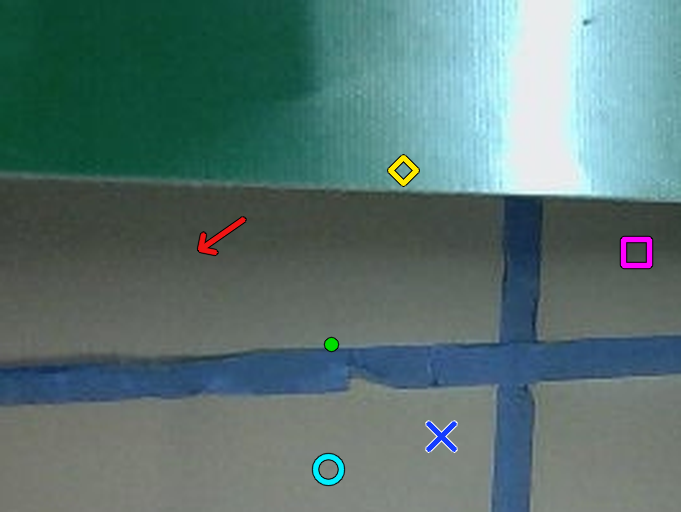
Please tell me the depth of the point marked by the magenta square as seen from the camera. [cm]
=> 29 cm.
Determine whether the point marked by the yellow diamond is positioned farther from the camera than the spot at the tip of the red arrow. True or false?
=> False.
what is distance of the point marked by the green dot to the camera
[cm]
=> 27 cm.
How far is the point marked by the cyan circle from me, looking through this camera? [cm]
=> 27 cm.
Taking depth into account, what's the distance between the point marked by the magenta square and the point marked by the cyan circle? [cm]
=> 9 cm.
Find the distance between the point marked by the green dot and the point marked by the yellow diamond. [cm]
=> 8 cm.
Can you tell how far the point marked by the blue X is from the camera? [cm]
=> 28 cm.
